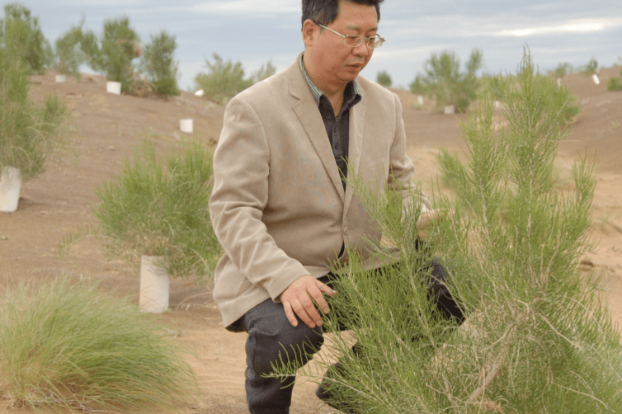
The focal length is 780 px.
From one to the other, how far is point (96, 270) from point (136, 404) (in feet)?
13.2

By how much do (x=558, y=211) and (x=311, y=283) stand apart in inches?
32.3

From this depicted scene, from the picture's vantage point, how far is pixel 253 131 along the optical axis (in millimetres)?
2837

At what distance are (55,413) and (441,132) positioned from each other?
60.7 ft

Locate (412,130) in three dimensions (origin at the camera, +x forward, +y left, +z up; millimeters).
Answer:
(22084, -2906, 2172)

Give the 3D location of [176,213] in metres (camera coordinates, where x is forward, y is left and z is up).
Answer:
(5.97, 1.02, -0.05)

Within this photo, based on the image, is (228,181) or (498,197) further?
(228,181)

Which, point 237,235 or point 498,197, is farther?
point 237,235

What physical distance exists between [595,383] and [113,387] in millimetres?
2167

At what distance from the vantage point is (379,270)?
105 inches

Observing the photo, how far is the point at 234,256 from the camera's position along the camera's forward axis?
9.09ft

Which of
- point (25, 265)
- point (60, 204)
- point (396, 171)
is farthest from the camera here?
point (60, 204)

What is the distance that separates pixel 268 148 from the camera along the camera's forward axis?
2842 millimetres

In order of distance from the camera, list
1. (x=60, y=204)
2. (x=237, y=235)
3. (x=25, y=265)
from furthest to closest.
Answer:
(x=60, y=204)
(x=25, y=265)
(x=237, y=235)

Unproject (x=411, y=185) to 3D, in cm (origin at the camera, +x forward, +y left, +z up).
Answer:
(255, -33, 7)

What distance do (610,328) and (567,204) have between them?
2.02 ft

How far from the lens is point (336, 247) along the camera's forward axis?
9.52ft

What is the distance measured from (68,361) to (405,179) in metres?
1.67

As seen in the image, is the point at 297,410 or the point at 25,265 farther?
the point at 25,265

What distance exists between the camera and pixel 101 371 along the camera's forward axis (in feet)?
11.6

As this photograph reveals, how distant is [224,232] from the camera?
9.13 ft

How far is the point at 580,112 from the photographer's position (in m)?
21.3

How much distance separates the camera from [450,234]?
7.63ft
